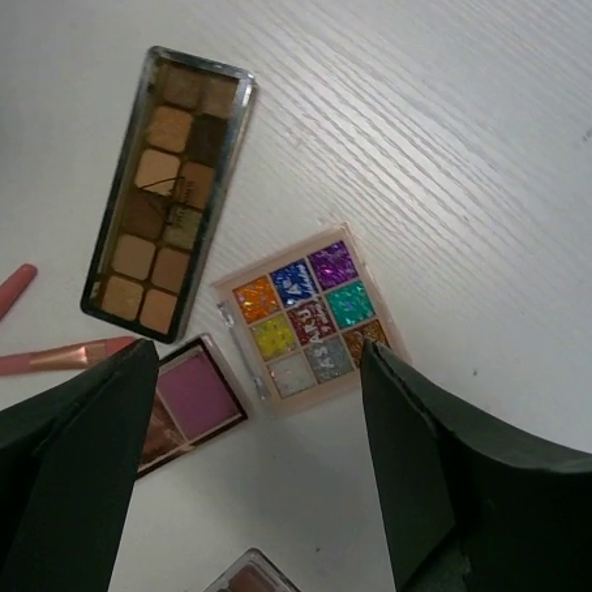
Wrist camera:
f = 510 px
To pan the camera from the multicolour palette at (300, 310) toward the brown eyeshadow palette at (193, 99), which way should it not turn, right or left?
right
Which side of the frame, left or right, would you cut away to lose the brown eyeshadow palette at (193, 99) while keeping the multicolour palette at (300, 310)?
left
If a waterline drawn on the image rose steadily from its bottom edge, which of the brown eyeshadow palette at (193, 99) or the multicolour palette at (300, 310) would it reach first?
the multicolour palette
